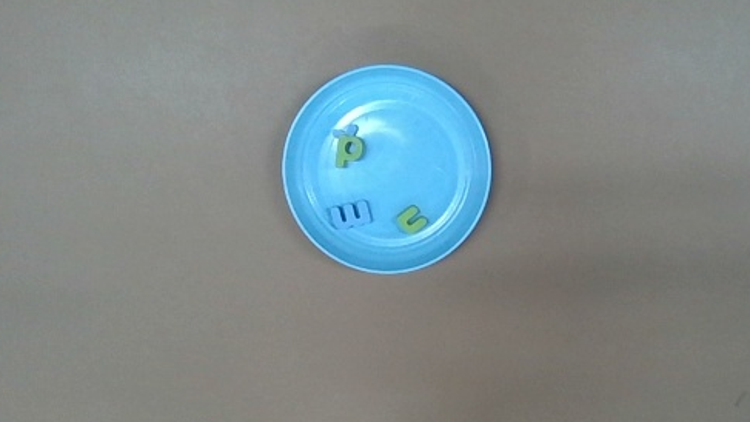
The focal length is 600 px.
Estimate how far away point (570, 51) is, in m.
0.581
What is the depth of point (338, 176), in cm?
59.3
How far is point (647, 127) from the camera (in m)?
0.597
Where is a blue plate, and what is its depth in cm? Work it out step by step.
Position in the image: (387, 164)
Opposite edges: (282, 169), (490, 169)
Apparent span = 490 − 282 = 208 px
True span ≈ 20.0 cm
Depth = focal length × true span / apparent span = 600 × 20.0 / 208 = 57.7 cm
